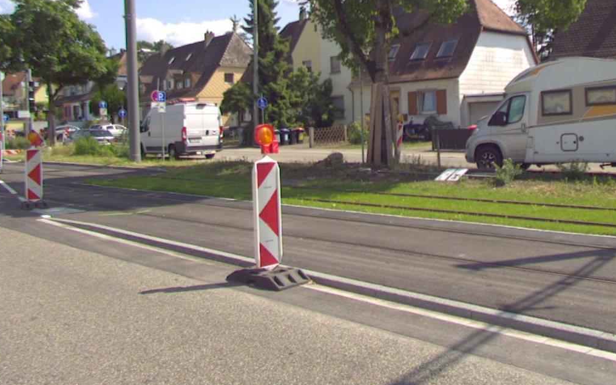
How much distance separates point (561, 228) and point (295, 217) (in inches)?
177

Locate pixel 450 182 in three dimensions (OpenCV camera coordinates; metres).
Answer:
(3.35, -0.21, 14.01)

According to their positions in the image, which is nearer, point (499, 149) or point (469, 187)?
point (469, 187)

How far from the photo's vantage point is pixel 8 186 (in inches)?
776

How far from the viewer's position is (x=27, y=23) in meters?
38.9

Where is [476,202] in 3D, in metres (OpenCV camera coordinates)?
(3.23, 0.19, 11.38)

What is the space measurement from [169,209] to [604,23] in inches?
939

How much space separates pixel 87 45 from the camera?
4300 centimetres

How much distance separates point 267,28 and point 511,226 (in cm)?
2966

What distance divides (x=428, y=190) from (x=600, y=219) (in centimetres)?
483

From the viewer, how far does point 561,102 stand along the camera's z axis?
1386 centimetres

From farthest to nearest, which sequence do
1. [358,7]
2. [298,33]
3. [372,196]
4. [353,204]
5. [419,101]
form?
[298,33]
[419,101]
[358,7]
[372,196]
[353,204]

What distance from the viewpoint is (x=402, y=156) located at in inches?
629

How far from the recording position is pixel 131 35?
79.0 feet

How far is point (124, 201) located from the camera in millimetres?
14386

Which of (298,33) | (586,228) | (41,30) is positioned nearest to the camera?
(586,228)

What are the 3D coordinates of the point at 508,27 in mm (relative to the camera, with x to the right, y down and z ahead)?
(12132, -9643, 34960)

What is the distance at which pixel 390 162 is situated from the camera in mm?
16750

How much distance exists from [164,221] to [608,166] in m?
10.1

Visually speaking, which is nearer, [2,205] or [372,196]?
[372,196]

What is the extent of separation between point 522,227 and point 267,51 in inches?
1161

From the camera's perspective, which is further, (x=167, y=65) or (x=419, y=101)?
(x=167, y=65)

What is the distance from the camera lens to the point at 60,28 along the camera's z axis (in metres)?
40.9
